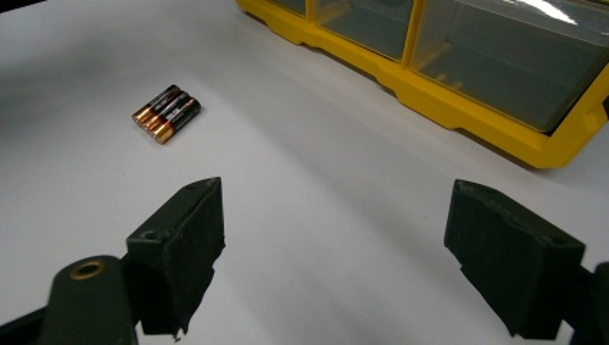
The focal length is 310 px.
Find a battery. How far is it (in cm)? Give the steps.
Location: (187, 109)
Opposite edges: (154, 138), (196, 101)
Size in the image = √((196 − 154)² + (138 − 101)²) = 56 px
Actual size ≈ 4.8 cm
Depth = focal length × actual size ÷ size in the image = 310 × 4.8 ÷ 56 = 26.6 cm
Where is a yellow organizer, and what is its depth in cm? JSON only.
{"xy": [493, 65], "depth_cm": 21.3}
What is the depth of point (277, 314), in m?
0.172
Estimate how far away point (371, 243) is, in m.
0.195
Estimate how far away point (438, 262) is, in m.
0.184
